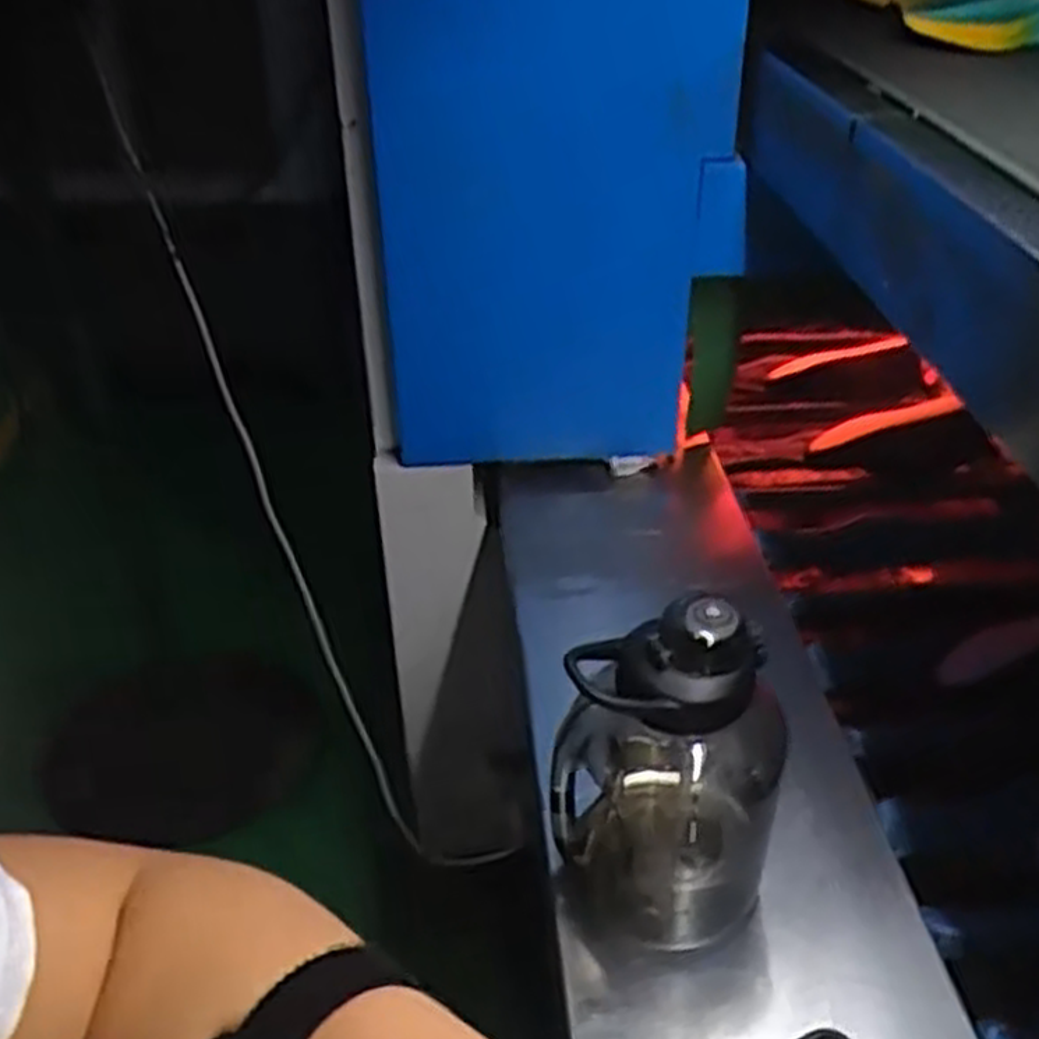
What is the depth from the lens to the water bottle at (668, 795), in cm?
64.1
